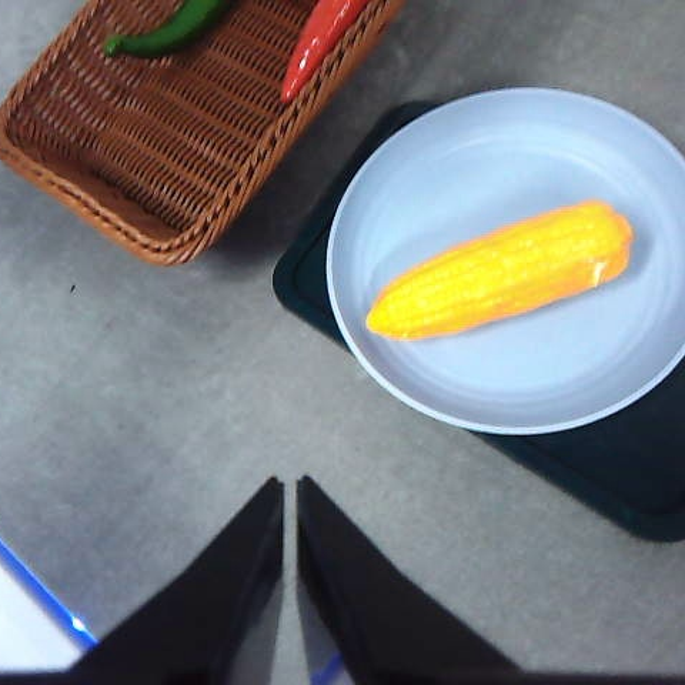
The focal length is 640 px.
How long is the yellow-orange corn near 503,270 at its longest point?
A: 0.020 m B: 0.038 m C: 0.072 m D: 0.137 m
Answer: D
Would the yellow-orange corn near 503,270 make it through a 0.1 m-wide passage?
A: No B: Yes
Answer: B
Now determine: the yellow-orange corn near 503,270 or the green pepper near 169,29, which is farther from the camera?
A: the green pepper B: the yellow-orange corn
Answer: A
Which one is more in the foreground, the light-blue plate near 490,159 or the brown wicker basket near 157,136?
A: the brown wicker basket B: the light-blue plate
Answer: B
